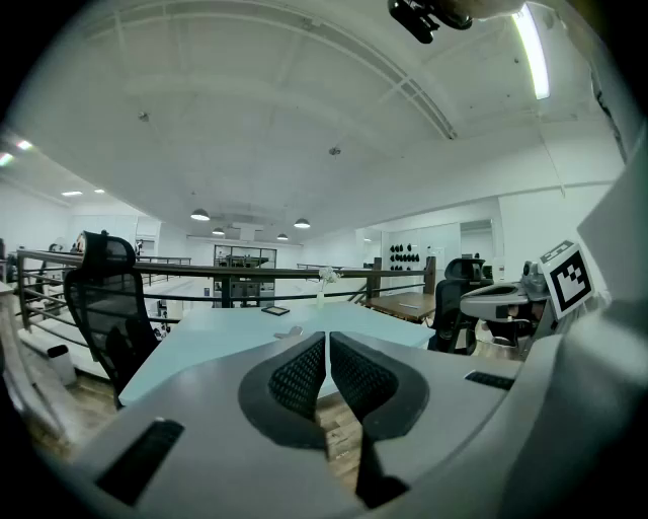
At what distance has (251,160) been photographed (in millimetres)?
2823

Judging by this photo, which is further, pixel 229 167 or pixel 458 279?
pixel 229 167

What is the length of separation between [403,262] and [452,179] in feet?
10.157

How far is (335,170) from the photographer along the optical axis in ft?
11.099

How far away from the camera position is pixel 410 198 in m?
2.766

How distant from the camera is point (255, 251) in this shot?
20.579 feet

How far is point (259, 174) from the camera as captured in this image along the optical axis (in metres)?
3.304

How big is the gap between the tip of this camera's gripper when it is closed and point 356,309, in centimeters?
103.5

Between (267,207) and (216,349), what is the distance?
5.048 m

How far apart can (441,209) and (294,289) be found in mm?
5621

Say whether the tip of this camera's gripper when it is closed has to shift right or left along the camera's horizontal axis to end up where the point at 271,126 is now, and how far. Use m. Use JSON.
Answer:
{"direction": "left", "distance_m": 0.924}

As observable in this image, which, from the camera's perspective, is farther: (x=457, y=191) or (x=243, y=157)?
(x=243, y=157)

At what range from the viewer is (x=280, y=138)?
2387 millimetres

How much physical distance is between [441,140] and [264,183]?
423.7cm

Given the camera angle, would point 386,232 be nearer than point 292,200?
No

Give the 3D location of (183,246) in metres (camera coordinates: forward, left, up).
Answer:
(4.491, 5.215, 0.463)

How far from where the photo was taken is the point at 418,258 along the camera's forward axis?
438.2 cm

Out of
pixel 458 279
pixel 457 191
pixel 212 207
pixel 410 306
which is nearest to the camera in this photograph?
pixel 458 279

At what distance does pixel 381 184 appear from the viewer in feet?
10.724

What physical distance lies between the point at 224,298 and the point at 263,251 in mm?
5855

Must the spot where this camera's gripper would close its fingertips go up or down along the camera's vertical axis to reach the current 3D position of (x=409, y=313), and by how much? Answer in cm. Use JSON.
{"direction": "down", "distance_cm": 34.3}

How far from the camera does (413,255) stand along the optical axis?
4.515 meters

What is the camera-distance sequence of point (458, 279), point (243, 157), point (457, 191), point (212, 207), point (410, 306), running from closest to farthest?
point (458, 279) < point (410, 306) < point (457, 191) < point (243, 157) < point (212, 207)

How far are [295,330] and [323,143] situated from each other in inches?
126.89

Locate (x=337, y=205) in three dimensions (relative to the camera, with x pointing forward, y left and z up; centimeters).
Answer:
(436.1, -39.3, 159.8)

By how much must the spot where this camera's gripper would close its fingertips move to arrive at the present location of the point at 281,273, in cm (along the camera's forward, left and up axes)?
(103.9, 33.4, -5.4)

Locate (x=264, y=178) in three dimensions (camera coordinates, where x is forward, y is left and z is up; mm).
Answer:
(3490, 1515, 2048)
